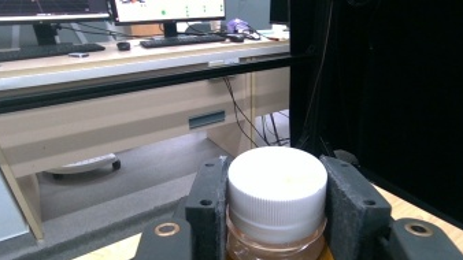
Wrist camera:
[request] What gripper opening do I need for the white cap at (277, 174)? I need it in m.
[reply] ~0.027 m
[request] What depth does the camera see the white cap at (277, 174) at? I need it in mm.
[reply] ~90 mm
